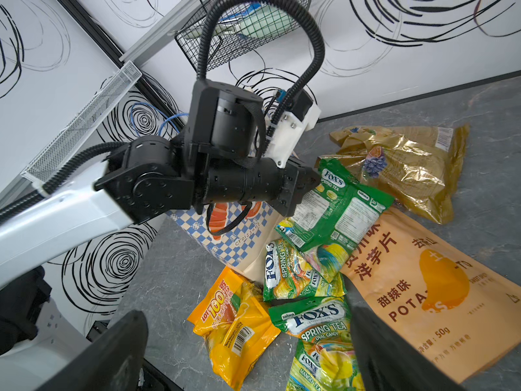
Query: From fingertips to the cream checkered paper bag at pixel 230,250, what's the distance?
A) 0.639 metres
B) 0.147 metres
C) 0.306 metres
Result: C) 0.306 metres
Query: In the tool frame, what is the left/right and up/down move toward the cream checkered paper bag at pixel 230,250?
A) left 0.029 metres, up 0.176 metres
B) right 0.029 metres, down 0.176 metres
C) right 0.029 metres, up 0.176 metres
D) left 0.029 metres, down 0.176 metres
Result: D) left 0.029 metres, down 0.176 metres
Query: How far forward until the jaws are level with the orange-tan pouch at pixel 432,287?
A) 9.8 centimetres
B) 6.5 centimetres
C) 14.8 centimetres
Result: C) 14.8 centimetres
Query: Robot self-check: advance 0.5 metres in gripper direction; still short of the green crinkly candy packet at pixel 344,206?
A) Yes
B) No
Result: B) No
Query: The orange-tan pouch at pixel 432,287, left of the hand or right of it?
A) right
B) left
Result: A) right
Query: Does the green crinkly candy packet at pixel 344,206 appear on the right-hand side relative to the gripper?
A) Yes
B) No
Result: A) Yes
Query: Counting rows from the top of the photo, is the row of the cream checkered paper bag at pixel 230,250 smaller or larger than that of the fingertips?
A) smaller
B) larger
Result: A) smaller
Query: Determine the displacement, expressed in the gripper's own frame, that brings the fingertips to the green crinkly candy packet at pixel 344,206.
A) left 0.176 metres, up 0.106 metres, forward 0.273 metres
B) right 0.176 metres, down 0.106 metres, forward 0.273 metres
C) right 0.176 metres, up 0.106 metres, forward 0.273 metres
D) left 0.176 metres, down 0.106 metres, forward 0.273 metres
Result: B) right 0.176 metres, down 0.106 metres, forward 0.273 metres
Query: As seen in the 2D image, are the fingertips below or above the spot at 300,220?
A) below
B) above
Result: A) below
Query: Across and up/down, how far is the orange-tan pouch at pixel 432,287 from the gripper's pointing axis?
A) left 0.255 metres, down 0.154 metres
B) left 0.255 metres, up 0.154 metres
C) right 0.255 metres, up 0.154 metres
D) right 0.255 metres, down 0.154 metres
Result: D) right 0.255 metres, down 0.154 metres
